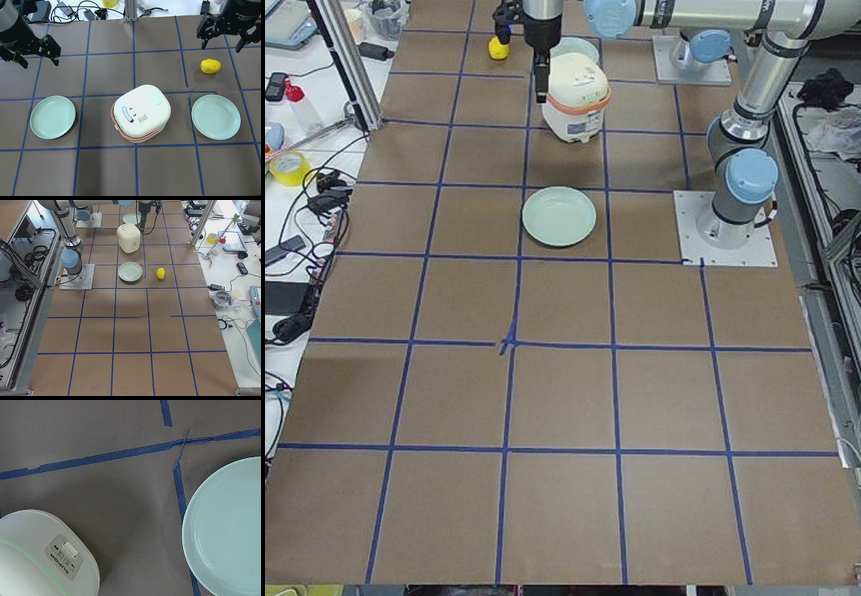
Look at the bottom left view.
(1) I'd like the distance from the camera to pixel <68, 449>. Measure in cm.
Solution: 49.7 centimetres
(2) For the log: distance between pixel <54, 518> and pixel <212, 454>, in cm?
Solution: 21.4 centimetres
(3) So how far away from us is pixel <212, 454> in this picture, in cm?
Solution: 47.9 centimetres
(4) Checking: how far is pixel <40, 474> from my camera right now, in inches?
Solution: 20.0 inches
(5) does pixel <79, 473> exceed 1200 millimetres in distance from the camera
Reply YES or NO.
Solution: NO
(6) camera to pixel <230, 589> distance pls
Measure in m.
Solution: 0.498 metres
